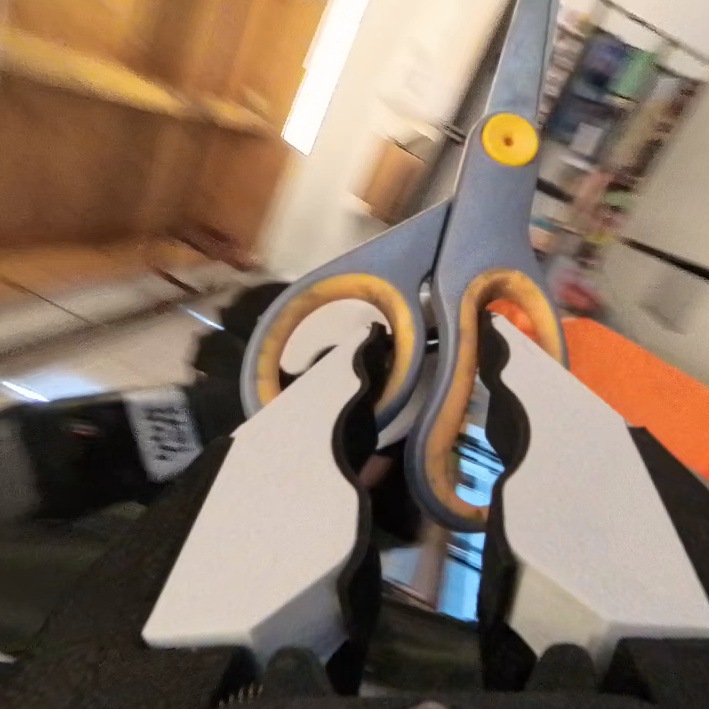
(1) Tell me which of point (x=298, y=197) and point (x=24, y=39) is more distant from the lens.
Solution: Point (x=298, y=197)
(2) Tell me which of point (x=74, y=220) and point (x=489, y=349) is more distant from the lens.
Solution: Point (x=74, y=220)
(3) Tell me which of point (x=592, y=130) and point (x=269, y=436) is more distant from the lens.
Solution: Point (x=592, y=130)
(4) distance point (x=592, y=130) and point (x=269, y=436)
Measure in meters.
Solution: Around 4.37 m
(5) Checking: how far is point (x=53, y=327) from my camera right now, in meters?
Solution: Around 3.03 m
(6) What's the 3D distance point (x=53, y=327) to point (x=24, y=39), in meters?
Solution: Around 1.34 m
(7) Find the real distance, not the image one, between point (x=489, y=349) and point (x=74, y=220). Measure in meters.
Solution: Around 4.16 m
